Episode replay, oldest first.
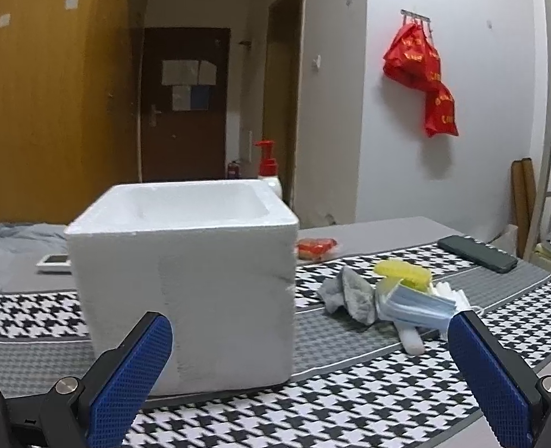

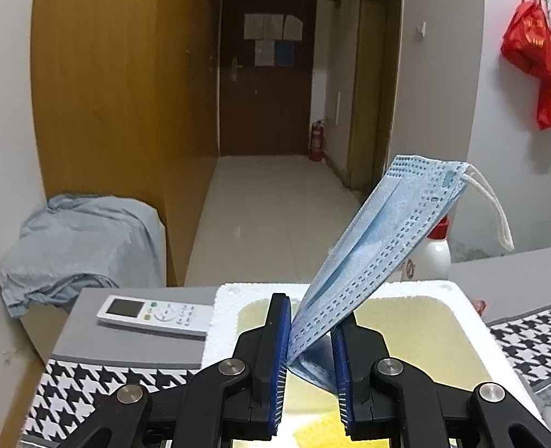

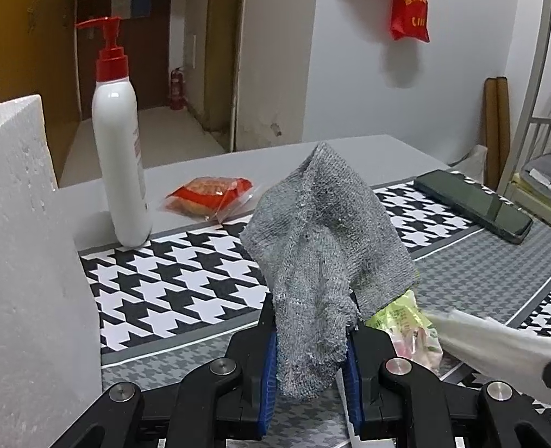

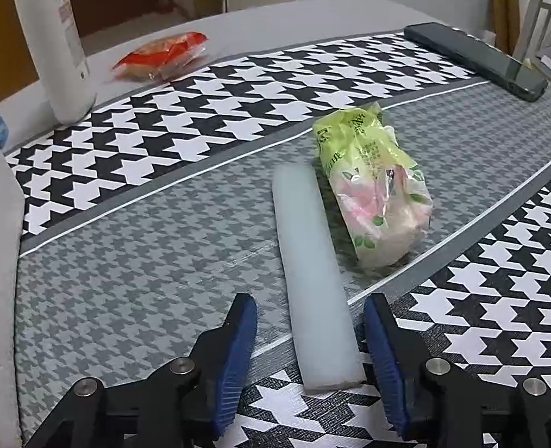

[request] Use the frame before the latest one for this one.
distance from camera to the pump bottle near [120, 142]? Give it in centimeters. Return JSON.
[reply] {"estimate_cm": 23.6}
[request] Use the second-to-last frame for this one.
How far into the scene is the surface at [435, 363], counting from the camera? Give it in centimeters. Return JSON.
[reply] {"estimate_cm": 17.1}
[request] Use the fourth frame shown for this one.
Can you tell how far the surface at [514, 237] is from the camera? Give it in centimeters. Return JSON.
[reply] {"estimate_cm": 14.4}
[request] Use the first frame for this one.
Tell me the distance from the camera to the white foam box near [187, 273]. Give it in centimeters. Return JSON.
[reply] {"estimate_cm": 23.4}
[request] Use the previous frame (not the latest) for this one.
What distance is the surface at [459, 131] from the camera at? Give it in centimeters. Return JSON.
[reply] {"estimate_cm": 183.8}
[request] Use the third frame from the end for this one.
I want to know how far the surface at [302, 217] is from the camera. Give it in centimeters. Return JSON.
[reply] {"estimate_cm": 243.4}
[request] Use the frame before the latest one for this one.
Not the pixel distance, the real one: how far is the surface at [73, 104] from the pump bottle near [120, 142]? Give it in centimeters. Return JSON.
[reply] {"estimate_cm": 328.5}
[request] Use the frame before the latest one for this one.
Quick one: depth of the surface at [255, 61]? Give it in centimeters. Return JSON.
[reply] {"estimate_cm": 165.6}
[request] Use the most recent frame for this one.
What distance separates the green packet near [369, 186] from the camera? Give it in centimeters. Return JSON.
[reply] {"estimate_cm": 13.1}
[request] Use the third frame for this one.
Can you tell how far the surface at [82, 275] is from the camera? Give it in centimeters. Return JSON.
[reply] {"estimate_cm": 19.3}
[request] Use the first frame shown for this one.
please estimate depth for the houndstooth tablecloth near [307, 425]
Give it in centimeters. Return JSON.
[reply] {"estimate_cm": 24.3}
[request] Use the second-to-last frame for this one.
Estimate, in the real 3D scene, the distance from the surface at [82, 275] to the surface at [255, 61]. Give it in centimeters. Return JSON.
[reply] {"estimate_cm": 172.0}
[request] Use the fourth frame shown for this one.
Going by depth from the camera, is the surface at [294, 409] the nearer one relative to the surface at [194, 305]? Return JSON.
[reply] {"estimate": true}
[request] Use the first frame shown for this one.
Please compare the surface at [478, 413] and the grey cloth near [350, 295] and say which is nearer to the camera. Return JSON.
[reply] {"estimate": "surface at [478, 413]"}
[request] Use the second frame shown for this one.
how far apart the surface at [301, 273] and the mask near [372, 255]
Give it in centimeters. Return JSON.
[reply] {"estimate_cm": 173.3}
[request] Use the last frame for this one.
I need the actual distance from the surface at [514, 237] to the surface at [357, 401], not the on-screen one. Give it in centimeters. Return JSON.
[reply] {"estimate_cm": 11.8}
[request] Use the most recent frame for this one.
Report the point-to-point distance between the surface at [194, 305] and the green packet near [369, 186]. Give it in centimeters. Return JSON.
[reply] {"estimate_cm": 8.7}
